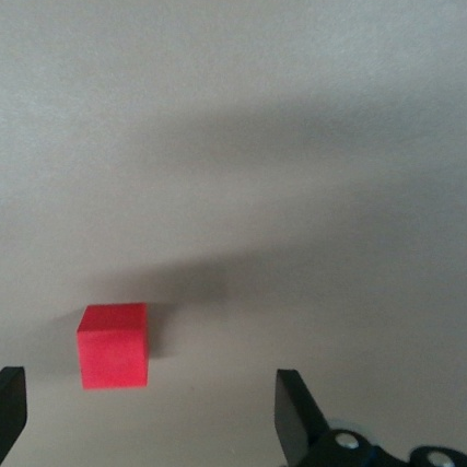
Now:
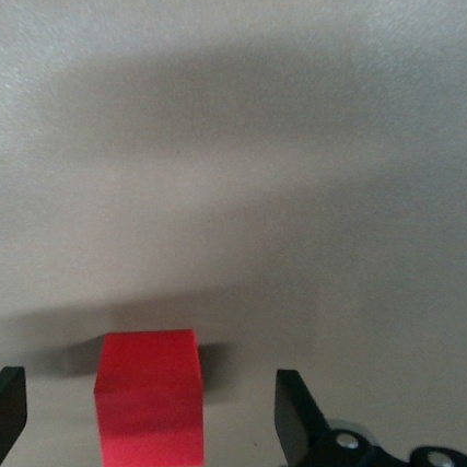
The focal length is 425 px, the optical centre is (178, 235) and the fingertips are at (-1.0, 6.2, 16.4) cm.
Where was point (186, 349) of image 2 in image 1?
[140, 311]
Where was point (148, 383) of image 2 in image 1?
[114, 326]
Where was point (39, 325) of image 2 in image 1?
[33, 305]
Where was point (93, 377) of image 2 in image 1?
[76, 326]
